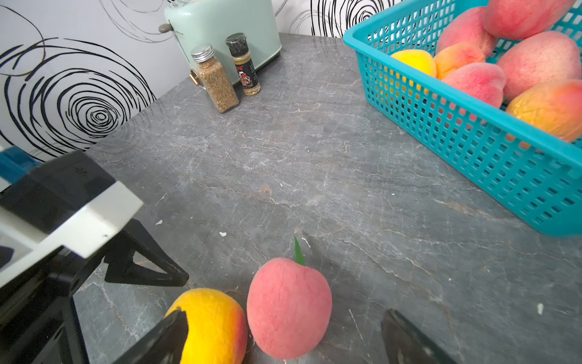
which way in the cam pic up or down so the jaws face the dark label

up

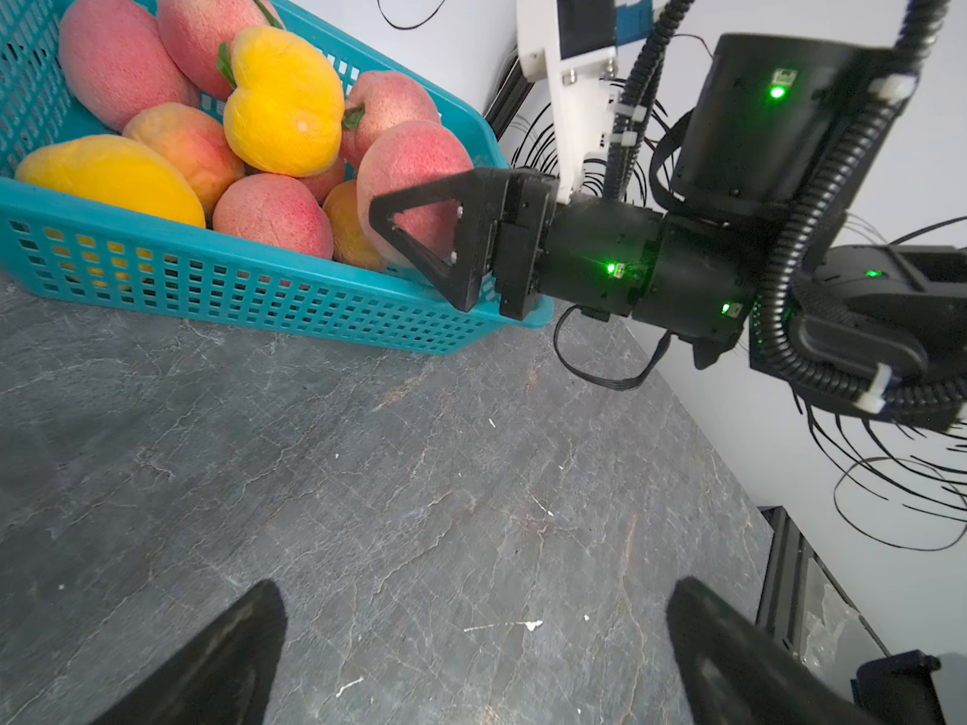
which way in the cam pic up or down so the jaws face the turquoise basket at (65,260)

up

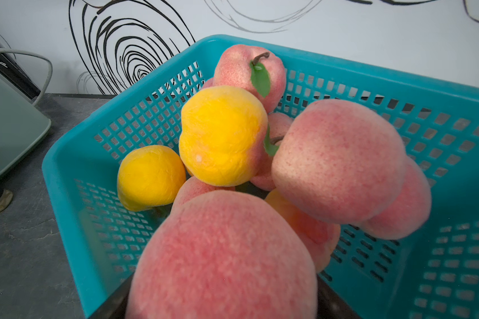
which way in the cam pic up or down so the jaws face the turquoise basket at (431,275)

down

